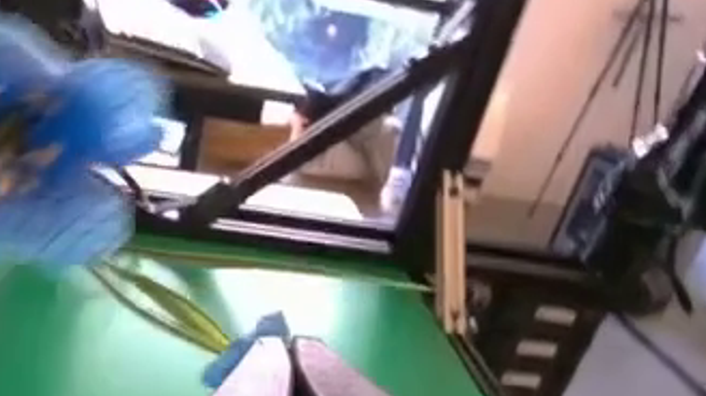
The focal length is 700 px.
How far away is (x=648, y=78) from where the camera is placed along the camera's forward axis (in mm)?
3516

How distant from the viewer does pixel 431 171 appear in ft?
2.249

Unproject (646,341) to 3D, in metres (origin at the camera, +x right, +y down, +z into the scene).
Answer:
(1.142, 0.573, 2.957)

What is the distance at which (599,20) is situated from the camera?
132.65 inches

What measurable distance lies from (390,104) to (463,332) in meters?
0.213

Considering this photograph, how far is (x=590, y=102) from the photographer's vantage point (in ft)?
11.568

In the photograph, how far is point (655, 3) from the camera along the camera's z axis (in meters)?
3.366

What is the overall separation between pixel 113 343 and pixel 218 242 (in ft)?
0.651

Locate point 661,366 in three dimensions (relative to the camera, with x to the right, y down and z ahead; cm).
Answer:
(113.6, 63.9, 279.6)

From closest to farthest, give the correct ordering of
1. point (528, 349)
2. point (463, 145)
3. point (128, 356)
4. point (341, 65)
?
point (128, 356) < point (463, 145) < point (528, 349) < point (341, 65)

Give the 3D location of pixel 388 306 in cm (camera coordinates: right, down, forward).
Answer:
(3.0, 10.0, 64.6)

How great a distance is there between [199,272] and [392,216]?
0.241m

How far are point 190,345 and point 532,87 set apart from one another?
10.268 feet

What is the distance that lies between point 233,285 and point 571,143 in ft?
10.532

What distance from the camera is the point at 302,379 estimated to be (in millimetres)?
87

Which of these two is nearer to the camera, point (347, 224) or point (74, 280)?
point (74, 280)

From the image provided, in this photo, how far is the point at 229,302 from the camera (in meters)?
0.574

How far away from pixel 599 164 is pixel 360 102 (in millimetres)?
2338

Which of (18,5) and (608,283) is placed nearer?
(18,5)

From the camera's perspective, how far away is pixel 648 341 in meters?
2.963

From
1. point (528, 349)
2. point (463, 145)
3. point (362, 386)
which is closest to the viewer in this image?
point (362, 386)

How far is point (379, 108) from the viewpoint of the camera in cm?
63.3

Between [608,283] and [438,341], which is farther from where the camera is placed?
[608,283]
